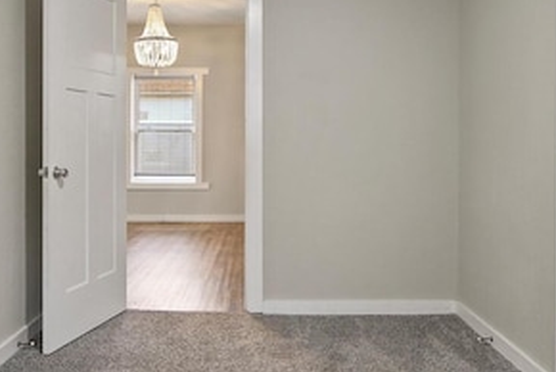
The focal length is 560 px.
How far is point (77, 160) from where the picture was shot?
2.90m

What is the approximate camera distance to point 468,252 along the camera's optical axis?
10.9 ft

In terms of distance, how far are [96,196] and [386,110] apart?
5.81 feet

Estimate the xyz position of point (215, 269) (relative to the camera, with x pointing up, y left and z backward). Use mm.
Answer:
(-662, 512, -4612)

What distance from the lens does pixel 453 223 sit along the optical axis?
3.48 meters

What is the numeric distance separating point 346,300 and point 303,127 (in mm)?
1079

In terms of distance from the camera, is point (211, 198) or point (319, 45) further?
point (211, 198)

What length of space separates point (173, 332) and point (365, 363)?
1.04 meters

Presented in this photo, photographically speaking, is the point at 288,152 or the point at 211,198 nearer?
the point at 288,152

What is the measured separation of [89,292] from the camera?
3.05 meters

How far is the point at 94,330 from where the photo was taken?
309cm

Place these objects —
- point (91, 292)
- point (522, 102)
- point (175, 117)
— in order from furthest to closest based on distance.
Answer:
point (175, 117) > point (91, 292) > point (522, 102)

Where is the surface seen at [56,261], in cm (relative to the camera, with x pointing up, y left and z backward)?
(-36, 108, -274)

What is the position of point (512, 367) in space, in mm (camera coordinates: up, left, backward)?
(-826, -1080, -2705)

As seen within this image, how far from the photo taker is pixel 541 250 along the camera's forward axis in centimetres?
245

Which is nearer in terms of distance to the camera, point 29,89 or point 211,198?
point 29,89

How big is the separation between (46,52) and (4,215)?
80 centimetres

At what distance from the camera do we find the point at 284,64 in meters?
3.37

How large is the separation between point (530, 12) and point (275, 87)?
147 cm

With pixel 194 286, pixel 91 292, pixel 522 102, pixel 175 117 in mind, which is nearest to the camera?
pixel 522 102

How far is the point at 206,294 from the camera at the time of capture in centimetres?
386

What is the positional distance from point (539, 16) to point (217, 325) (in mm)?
2261

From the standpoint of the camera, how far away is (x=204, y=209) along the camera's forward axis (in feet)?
23.6
